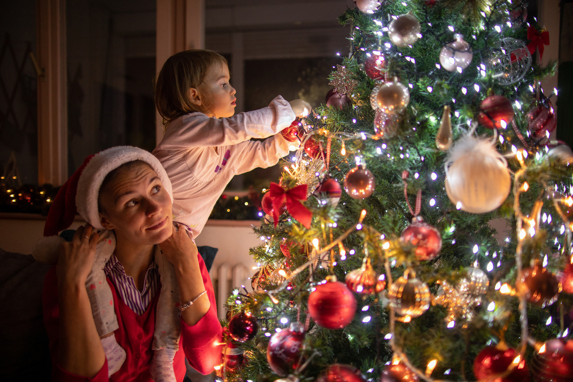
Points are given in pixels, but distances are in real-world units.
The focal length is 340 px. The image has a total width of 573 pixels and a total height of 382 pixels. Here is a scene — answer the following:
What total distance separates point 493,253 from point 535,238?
201 mm

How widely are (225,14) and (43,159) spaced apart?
56.7 inches

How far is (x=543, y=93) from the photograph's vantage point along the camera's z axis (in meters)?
0.85

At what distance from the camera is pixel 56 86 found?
6.94 feet

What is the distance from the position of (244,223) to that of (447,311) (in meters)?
1.21

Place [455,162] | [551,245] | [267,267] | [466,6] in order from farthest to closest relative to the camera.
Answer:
[267,267] → [551,245] → [466,6] → [455,162]

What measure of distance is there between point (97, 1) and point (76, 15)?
0.56 feet

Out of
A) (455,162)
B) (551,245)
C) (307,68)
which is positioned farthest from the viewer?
(307,68)

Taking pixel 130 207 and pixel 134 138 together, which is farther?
pixel 134 138

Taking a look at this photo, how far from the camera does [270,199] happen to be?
3.06 ft

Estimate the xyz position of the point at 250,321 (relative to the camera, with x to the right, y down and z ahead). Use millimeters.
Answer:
(-80, 292, 769)

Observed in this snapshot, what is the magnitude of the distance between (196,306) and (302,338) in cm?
37

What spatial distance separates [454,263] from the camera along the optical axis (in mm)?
781

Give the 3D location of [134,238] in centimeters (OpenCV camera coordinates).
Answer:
(-38, 12, 86)

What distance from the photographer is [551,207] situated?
76cm

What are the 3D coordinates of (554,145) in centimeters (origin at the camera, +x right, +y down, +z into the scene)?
(55, -9, 71)

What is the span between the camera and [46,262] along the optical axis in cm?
87

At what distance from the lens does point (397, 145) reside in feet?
2.25

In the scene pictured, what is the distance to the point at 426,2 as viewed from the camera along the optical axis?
0.74 metres

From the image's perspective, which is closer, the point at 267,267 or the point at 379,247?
the point at 379,247

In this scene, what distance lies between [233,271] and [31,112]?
66.7 inches

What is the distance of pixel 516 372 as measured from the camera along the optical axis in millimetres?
619

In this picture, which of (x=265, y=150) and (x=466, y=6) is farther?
(x=265, y=150)
